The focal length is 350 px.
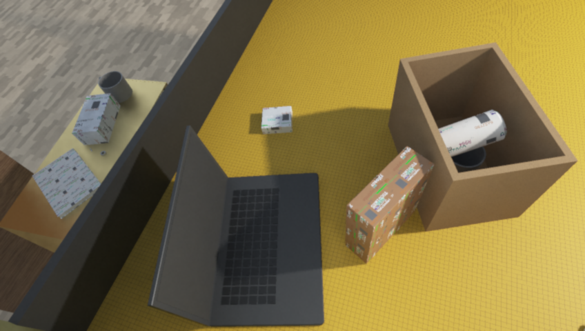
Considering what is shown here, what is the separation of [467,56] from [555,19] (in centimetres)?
58.1

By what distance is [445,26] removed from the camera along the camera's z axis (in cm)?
109.3

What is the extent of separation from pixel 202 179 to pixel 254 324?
30.6 cm

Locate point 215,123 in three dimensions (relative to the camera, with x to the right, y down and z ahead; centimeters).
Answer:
(-21.8, -12.0, 98.6)

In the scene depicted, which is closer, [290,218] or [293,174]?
[290,218]

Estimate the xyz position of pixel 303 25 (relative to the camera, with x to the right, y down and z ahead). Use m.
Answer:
(0.039, -0.473, 1.176)

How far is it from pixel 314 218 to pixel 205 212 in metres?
0.239

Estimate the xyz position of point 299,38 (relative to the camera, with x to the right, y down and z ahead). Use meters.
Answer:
(0.022, -0.416, 1.142)

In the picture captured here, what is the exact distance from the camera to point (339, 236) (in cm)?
76.5

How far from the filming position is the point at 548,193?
2.501 feet

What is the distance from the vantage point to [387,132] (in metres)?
0.900

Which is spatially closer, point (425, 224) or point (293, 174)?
point (425, 224)

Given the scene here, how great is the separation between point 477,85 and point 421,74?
0.150 meters

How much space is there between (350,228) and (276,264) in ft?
0.620

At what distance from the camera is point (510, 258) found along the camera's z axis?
699 mm

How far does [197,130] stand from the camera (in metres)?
0.968

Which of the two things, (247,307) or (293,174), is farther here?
(293,174)

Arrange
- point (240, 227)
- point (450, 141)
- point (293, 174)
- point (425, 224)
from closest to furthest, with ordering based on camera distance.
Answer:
point (450, 141)
point (425, 224)
point (240, 227)
point (293, 174)

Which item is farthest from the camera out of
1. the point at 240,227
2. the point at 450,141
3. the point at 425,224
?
the point at 240,227

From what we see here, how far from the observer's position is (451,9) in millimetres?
1132

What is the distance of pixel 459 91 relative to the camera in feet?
2.675

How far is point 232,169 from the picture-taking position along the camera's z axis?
2.932 feet

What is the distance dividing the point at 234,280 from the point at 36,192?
33.05 inches
